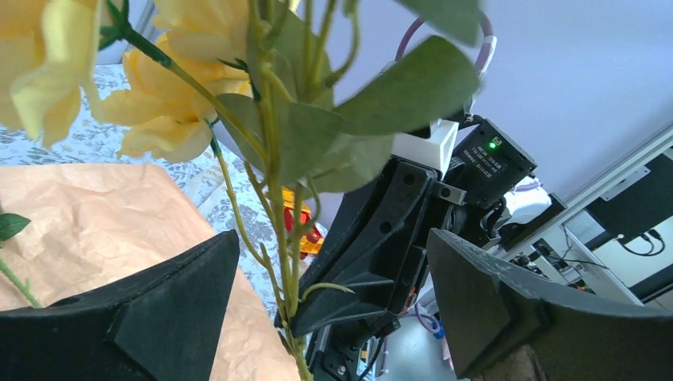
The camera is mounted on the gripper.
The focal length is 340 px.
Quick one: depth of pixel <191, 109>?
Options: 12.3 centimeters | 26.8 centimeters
12.3 centimeters
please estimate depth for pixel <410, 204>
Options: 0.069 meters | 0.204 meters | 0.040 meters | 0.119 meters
0.204 meters
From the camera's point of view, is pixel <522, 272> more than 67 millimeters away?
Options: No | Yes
Yes
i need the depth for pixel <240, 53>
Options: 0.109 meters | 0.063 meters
0.109 meters
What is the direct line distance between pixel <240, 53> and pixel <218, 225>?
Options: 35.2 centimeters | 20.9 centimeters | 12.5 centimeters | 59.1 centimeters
59.1 centimeters
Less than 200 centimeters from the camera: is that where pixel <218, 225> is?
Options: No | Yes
Yes
